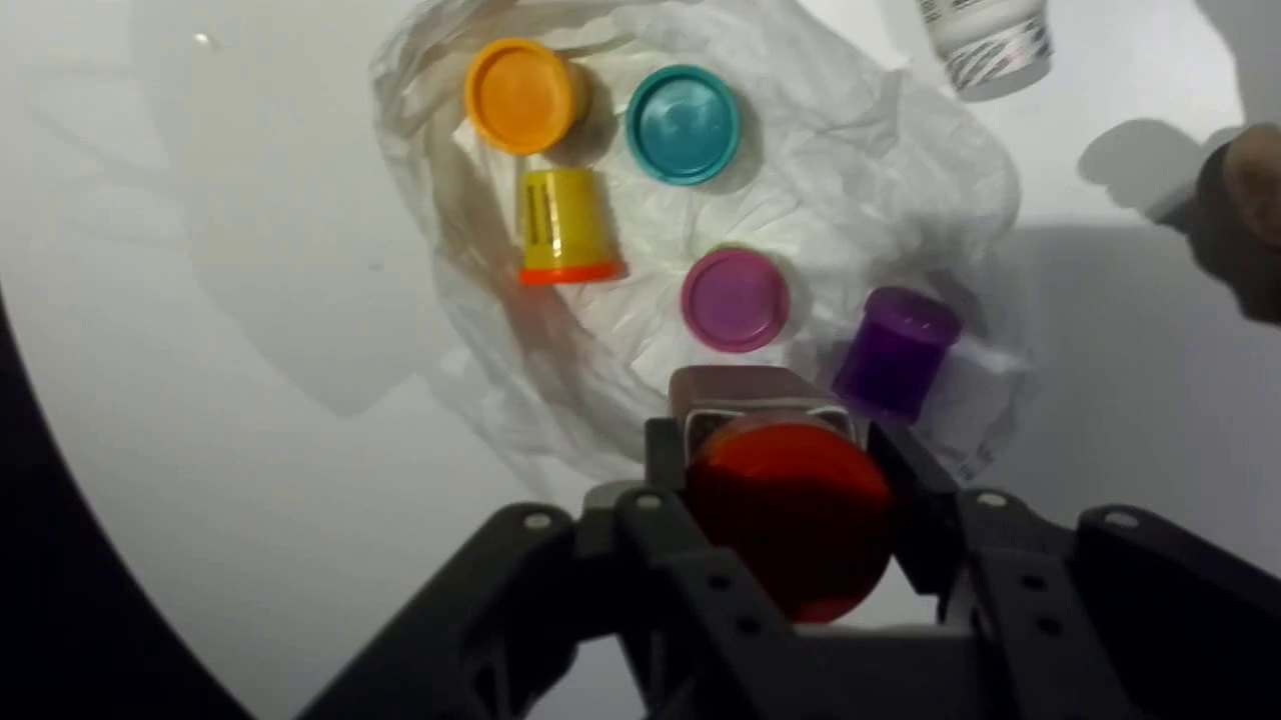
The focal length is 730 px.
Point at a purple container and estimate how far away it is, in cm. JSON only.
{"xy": [909, 331], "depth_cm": 34.2}
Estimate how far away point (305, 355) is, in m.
0.477
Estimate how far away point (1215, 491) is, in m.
0.382
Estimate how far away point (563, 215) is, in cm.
36.1
